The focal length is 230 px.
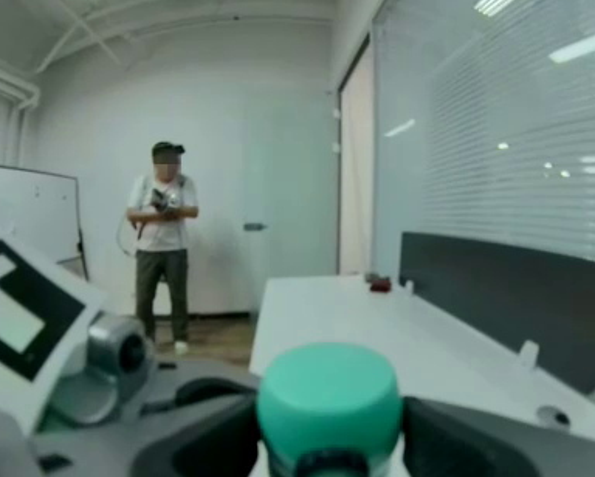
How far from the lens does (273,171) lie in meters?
2.241

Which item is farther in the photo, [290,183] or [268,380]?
[290,183]

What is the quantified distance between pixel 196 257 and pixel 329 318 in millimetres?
2111

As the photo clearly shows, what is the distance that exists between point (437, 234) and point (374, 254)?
24.25 inches

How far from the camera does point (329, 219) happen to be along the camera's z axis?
2.288 metres

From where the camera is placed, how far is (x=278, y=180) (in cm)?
224.7

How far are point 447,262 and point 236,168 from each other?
7.213 ft

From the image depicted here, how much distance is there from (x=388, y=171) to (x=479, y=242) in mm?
733

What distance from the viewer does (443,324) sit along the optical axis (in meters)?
0.571

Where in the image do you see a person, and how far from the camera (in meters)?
(160, 245), 1.691 meters

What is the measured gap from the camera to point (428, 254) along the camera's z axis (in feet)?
2.496

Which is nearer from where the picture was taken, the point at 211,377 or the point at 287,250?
the point at 211,377

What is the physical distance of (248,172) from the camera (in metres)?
2.241

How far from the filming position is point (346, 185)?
7.379ft

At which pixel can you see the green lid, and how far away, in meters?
(329,394), 0.065 meters

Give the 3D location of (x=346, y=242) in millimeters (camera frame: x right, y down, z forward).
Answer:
(491, 32, 2322)

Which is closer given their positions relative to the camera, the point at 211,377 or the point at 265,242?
the point at 211,377

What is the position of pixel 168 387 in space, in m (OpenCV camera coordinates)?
(-0.068, 0.072, 0.096)

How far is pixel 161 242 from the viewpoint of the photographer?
1690 millimetres
